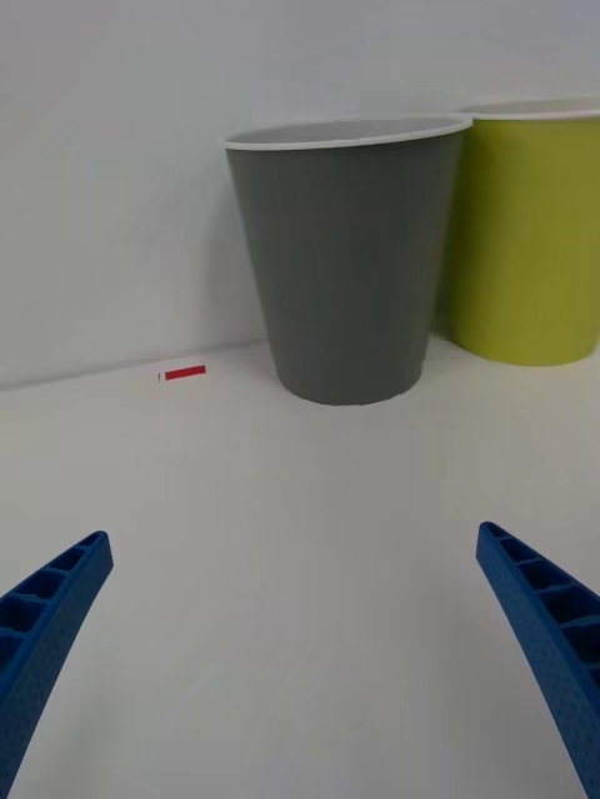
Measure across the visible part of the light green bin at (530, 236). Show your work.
Real size ≈ 28.5 cm
Edges: (516, 102), (516, 365)
Apparent size = 365 - 102 = 263 px
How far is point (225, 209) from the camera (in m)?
0.508
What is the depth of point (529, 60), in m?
0.507
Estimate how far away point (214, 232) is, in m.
0.517
